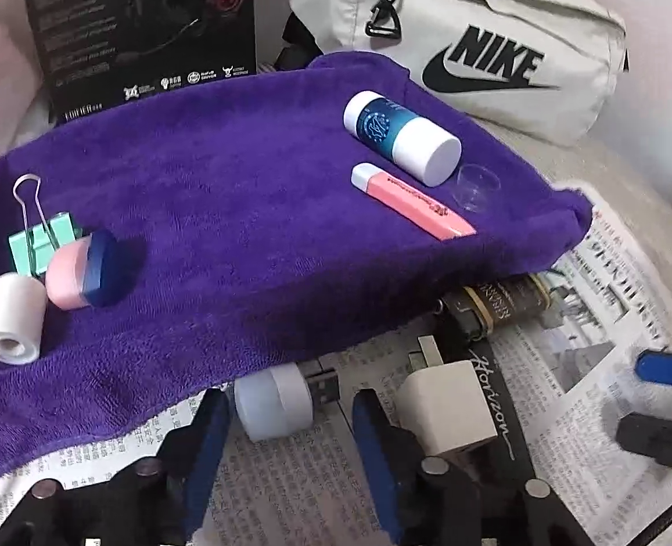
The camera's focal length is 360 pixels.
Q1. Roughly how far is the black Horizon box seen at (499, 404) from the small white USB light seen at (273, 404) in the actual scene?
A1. About 8.3cm.

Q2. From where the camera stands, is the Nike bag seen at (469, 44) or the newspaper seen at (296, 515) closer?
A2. The newspaper.

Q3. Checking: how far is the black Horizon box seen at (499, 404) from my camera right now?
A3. About 11.8cm.

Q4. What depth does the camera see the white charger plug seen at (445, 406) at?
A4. About 10.2cm.

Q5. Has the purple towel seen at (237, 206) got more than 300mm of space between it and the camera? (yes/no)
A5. No.

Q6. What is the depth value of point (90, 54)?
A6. About 22.2cm.

